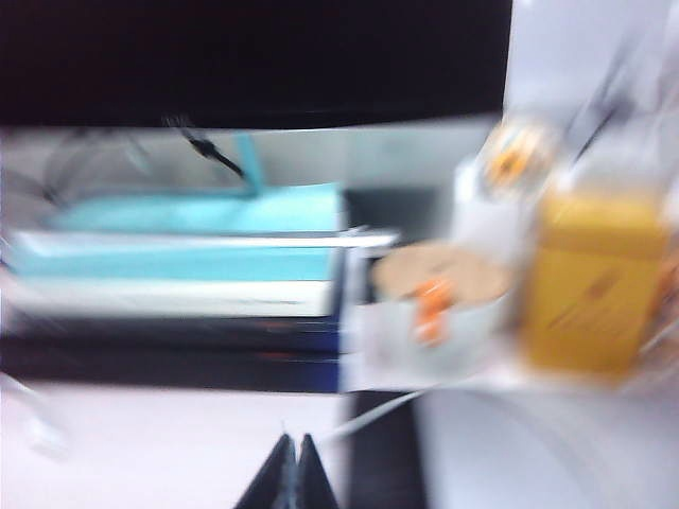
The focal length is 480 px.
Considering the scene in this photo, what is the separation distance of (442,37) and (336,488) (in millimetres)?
322

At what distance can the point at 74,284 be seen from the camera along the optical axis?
38.4cm

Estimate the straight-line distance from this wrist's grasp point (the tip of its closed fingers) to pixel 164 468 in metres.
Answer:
0.25

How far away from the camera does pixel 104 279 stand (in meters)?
0.38

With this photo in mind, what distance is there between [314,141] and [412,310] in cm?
29.9

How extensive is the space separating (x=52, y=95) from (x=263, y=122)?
17.0 centimetres

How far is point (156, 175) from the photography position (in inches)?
21.34

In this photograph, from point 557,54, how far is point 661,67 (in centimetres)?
11.0

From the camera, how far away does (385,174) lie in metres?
0.59

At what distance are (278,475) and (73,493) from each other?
0.886ft

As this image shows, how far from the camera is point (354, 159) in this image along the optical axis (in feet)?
1.90

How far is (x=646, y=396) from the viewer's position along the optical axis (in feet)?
1.11

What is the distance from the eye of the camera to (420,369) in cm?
37.5

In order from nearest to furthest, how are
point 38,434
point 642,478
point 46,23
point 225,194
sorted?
point 642,478 → point 38,434 → point 46,23 → point 225,194

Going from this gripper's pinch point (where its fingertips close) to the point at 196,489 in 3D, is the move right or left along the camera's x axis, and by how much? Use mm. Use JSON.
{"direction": "left", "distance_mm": 80}

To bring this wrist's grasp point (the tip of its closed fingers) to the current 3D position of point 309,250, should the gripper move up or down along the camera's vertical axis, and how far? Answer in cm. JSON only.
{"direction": "up", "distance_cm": 3.9}

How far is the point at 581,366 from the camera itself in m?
0.38

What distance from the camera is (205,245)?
0.39m

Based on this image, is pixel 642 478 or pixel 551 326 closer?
pixel 642 478

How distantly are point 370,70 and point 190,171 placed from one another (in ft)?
0.84

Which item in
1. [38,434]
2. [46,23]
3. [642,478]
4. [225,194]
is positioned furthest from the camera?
[225,194]

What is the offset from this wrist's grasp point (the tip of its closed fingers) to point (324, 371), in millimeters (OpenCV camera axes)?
(-7, 53, 269)

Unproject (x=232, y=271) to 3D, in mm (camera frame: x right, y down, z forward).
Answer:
(-89, 15, 381)

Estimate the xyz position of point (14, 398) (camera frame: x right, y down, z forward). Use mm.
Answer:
(-245, 108, 357)

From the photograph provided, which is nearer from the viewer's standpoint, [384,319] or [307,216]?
[384,319]

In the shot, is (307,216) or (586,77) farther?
(586,77)

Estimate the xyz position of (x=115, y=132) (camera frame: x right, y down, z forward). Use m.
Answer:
(-0.190, -0.100, 0.400)
